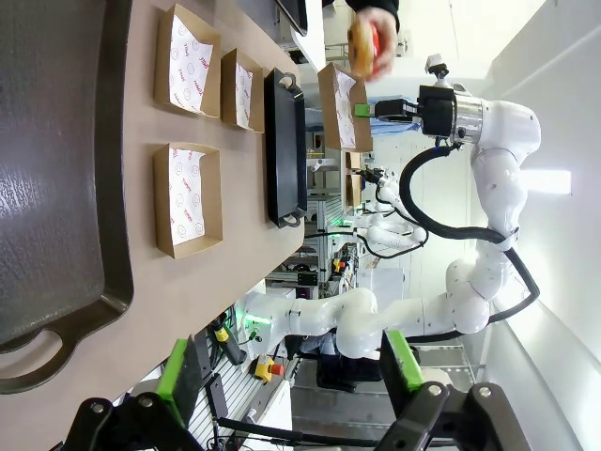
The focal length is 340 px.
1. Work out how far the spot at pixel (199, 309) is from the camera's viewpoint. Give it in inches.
20.0 in
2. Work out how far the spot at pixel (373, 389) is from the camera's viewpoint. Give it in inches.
141.2 in
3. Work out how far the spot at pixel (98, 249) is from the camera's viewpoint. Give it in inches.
12.0 in
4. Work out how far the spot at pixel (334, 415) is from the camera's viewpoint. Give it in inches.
130.8 in
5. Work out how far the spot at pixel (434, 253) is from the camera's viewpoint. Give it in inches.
169.2 in
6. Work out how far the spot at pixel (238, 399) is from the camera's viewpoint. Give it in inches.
37.8 in
